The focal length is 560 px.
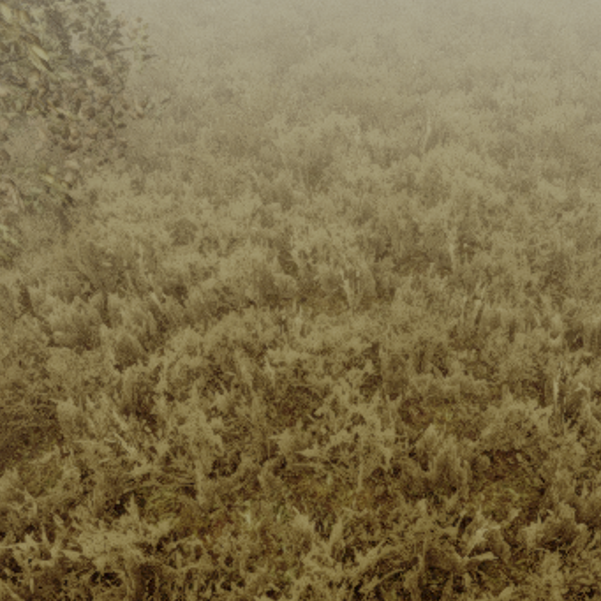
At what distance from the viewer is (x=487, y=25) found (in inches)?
382

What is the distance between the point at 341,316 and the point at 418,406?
41.2 inches

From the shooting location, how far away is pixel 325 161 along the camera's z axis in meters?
5.92

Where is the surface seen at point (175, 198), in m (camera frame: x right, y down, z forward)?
(-1.23, -1.07, 6.09)

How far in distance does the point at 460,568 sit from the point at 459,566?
0.02 metres

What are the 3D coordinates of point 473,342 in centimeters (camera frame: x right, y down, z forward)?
(138, 33, 430)

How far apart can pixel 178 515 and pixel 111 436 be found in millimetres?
672

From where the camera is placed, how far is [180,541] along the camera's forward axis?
3156 mm

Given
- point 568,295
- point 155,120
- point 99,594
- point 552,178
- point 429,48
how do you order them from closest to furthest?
point 99,594
point 568,295
point 552,178
point 155,120
point 429,48

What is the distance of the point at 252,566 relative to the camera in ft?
10.7

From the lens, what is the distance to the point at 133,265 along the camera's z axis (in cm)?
484

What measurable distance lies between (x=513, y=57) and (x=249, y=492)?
768 centimetres

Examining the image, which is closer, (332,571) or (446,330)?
(332,571)

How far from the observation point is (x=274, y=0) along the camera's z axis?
1075cm

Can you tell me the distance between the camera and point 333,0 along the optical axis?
1109 cm

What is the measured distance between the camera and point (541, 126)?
5.90 m

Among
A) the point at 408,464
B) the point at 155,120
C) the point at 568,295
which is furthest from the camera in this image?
the point at 155,120

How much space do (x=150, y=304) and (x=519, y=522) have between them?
312 cm

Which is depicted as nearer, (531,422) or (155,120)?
(531,422)

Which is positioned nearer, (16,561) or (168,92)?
(16,561)

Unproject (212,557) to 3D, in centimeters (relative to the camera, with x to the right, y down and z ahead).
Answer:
(-45, 142, 334)

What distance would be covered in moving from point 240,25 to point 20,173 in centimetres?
545

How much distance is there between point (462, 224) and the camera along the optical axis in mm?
5223
